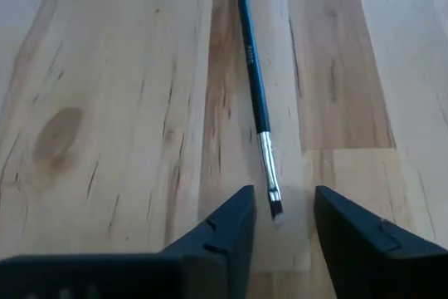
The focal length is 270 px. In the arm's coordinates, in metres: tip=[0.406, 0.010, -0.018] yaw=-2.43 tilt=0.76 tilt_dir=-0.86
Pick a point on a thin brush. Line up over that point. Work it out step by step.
Thin brush: pixel (250, 42)
Going straight down, the gripper lands at: (289, 195)
Gap right in the picture ~ -0.017 m
Gap up in the picture ~ 0.060 m
Picture right, in the arm's axes = (cos(yaw), sin(yaw)) = (cos(-2.43), sin(-2.43)) = (-0.757, -0.653)
Picture up, in the arm's axes = (-sin(yaw), cos(yaw)) = (0.653, -0.757)
Move = gap right * picture right + gap up * picture up = -0.017 * (-0.757, -0.653) + 0.060 * (0.653, -0.757) = (0.052, -0.034) m
New position = tip + move = (0.406, 0.010) + (0.052, -0.034) = (0.458, -0.024) m
Length of the move = sqrt(0.052**2 + (-0.034)**2) = 0.062 m
Lined up before moving (within 0.02 m)? 0.062 >= 0.02, so no
